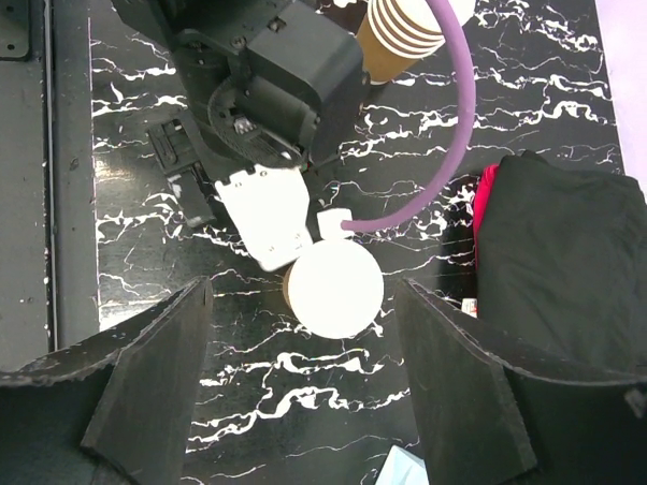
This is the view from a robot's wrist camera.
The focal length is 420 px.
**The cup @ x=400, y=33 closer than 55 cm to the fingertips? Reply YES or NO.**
YES

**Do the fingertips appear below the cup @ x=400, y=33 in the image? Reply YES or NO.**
YES

